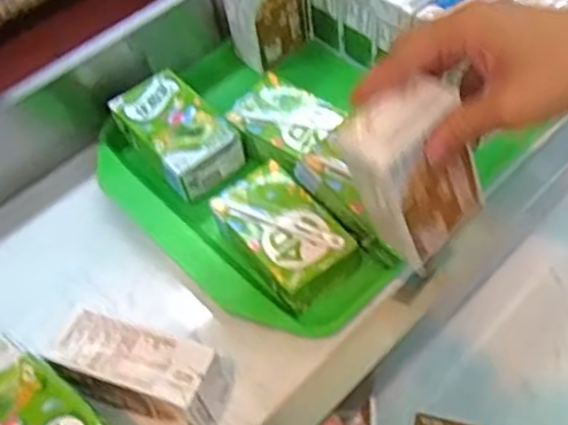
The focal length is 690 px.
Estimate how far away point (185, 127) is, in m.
0.579
